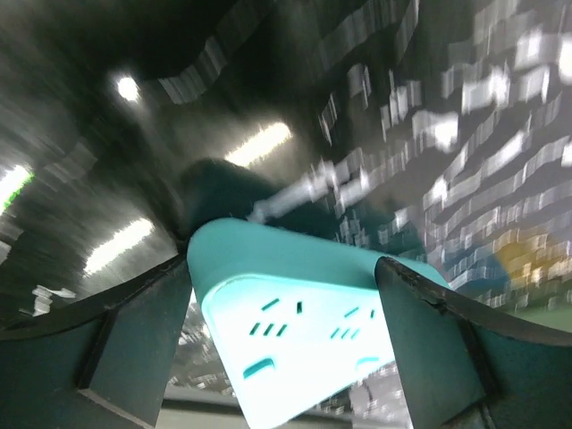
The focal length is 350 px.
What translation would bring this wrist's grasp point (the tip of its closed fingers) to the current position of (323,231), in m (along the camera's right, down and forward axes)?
(0.018, -0.013, 0.009)

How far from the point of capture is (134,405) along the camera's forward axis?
95 millimetres

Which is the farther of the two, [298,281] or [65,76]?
[298,281]

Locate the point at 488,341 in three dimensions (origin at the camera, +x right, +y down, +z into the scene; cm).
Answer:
(4.0, 2.4, 6.8)

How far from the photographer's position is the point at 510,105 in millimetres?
128

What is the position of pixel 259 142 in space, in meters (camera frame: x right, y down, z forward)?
(-0.009, -0.025, 0.114)

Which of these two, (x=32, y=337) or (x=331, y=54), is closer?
(x=32, y=337)

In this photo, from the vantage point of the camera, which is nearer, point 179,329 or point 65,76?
point 65,76

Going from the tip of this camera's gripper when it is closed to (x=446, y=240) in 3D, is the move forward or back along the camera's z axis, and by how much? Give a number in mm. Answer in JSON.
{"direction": "forward", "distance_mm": 43}

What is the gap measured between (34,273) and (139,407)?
74 millimetres

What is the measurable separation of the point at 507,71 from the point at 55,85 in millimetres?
136

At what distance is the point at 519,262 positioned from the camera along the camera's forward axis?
0.789 ft

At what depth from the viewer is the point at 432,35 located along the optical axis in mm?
100

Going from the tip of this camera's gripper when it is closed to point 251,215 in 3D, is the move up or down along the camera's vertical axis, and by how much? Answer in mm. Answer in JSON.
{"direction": "up", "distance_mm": 20}

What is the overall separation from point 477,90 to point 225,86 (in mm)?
86

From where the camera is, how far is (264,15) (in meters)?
0.086

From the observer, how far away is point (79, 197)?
11.3 centimetres

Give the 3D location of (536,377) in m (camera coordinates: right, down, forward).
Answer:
(0.040, 0.026, 0.056)

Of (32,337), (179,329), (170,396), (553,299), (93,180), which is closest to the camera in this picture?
(32,337)

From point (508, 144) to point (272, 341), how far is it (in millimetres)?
129

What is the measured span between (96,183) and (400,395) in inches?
20.41

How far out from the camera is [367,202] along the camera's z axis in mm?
151

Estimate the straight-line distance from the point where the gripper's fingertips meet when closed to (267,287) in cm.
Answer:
2.8

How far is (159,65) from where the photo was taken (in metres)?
0.089

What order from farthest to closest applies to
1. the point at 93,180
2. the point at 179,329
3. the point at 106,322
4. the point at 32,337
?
1. the point at 179,329
2. the point at 93,180
3. the point at 106,322
4. the point at 32,337

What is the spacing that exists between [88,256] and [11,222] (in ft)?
0.094

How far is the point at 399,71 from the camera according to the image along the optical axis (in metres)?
0.107
